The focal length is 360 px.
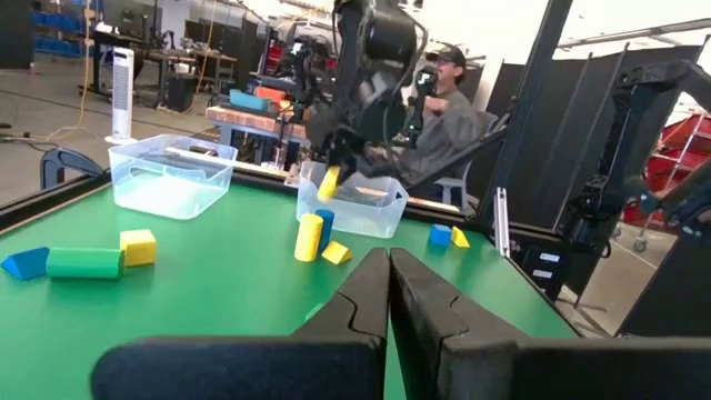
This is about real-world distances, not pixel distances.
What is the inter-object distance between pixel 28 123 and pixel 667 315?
5.24 meters

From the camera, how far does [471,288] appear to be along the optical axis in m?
0.55

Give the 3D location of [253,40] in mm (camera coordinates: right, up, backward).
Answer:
(-1321, 2069, -4544)

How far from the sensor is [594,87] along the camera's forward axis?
232.3 cm

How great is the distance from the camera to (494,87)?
3.73m

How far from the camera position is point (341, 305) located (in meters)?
0.07

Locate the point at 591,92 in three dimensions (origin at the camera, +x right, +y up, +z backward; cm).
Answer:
(153.5, 72.9, -234.3)

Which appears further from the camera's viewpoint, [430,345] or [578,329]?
[578,329]

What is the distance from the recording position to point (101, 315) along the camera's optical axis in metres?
0.33

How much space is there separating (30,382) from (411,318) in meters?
0.33

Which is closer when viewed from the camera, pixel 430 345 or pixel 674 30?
pixel 430 345

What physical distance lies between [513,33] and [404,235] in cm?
401.3

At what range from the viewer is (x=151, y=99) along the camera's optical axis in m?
4.70

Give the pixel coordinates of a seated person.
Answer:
(446, 95)

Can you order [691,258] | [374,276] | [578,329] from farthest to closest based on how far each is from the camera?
[691,258]
[578,329]
[374,276]

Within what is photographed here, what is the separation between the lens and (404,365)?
3.38 inches

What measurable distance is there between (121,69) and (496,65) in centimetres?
379.4

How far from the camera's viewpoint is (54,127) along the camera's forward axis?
11.180 feet
